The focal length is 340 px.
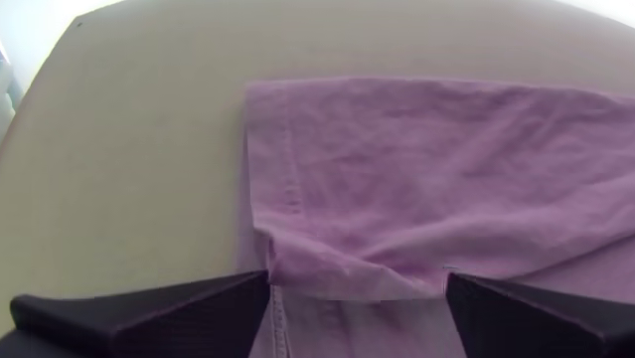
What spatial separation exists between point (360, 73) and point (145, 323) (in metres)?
0.195

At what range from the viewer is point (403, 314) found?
13.6 centimetres

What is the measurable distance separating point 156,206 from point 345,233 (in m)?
0.101

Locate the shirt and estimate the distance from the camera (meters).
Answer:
(459, 167), 0.173 meters

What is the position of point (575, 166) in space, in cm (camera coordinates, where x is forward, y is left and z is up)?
(17.2, -16.2, 1.0)

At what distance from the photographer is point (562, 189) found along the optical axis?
0.538ft

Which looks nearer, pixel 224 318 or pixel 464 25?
pixel 224 318

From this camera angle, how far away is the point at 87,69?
0.778 feet

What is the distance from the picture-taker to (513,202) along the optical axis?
0.162 meters

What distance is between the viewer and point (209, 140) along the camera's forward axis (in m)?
0.189

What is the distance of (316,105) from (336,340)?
0.125 meters

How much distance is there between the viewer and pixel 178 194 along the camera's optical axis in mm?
171

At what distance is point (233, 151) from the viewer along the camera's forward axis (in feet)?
0.604

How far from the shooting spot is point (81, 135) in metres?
0.198

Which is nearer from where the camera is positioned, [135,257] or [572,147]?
[135,257]

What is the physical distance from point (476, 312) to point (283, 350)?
0.273 ft

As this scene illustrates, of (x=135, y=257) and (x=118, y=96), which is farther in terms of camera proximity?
(x=118, y=96)

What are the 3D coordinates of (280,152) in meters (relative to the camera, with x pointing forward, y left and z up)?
(0.178, 0.019, 0.014)
